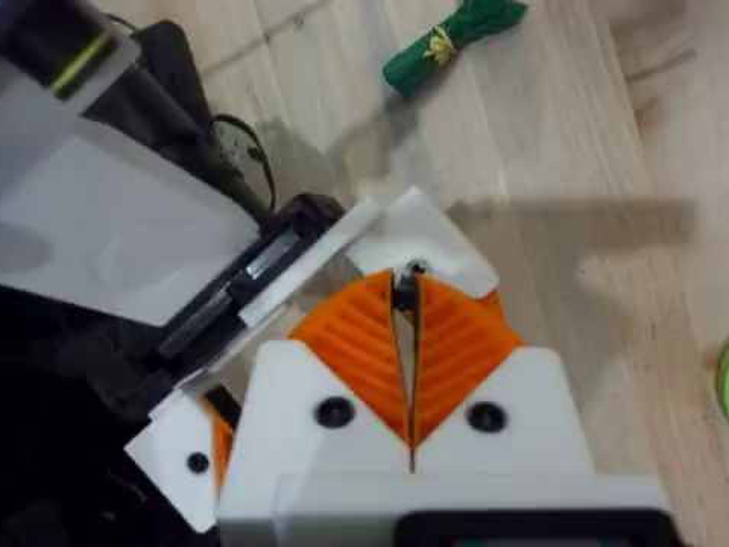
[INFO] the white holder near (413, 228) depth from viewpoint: 21.7 cm
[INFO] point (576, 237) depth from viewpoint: 37.2 cm
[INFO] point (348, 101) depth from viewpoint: 40.0 cm
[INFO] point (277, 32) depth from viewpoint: 40.7 cm
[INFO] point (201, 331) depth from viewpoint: 23.4 cm
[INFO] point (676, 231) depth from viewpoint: 35.6 cm
